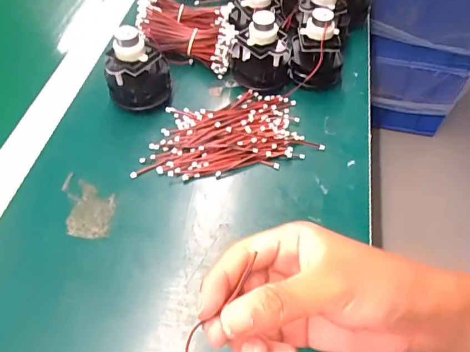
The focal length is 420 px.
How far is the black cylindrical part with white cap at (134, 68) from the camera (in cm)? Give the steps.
Edges: (134, 26), (134, 112)
True size ≈ 9.4 cm
Apparent size = 112 - 26 = 86 px
Distance = focal length × true size / apparent size = 420 × 9.4 / 86 = 45.9 cm
